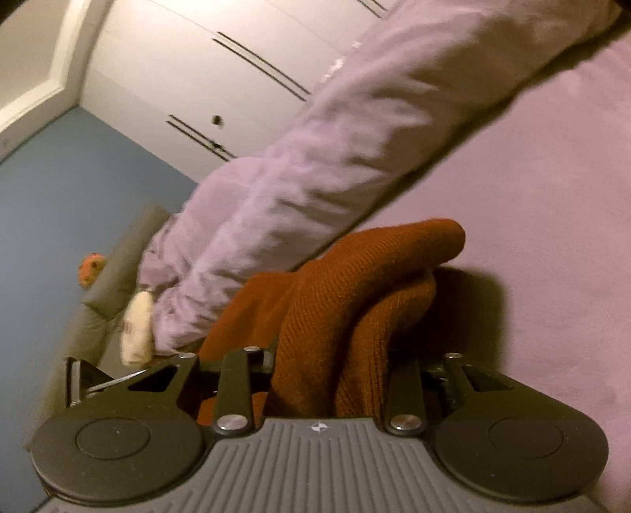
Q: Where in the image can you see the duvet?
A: x=316, y=158
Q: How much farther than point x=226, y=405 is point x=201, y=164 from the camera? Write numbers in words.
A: Eighty-eight inches
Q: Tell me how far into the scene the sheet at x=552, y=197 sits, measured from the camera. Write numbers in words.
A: Six inches
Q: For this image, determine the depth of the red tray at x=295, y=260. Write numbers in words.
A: Not in frame
